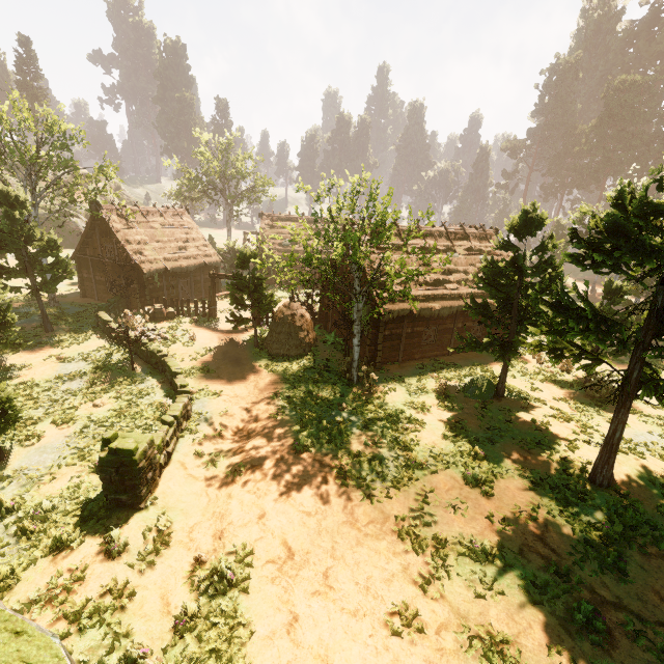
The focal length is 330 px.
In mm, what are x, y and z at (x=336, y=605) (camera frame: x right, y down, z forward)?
(107, 6269, 7613)

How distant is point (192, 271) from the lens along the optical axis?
29.5 metres

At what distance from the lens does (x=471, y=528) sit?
31.2ft

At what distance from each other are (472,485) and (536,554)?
103 inches

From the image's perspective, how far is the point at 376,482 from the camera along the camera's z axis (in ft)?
37.1

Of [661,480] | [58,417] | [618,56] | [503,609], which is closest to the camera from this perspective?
[503,609]

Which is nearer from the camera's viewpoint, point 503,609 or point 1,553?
point 503,609

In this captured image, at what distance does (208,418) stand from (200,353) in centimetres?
714

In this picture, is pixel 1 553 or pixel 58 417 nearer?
pixel 1 553

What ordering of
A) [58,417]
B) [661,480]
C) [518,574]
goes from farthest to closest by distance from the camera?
[58,417], [661,480], [518,574]

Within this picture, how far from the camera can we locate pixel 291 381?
17594mm

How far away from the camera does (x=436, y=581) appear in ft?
26.7

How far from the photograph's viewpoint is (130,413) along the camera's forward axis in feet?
46.7

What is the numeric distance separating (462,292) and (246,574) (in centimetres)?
1826

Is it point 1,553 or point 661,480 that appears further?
point 661,480

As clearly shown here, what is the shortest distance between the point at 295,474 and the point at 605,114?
7461cm

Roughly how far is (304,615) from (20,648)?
5.23m

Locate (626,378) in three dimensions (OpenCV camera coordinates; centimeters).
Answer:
(848, 133, 957)

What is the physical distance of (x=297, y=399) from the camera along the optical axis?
15.9 m

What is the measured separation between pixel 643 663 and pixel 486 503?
165 inches

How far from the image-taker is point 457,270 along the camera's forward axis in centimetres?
2155

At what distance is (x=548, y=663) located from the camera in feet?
21.7

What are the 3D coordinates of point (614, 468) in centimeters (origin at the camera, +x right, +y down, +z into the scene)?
(970, 468, 1139)
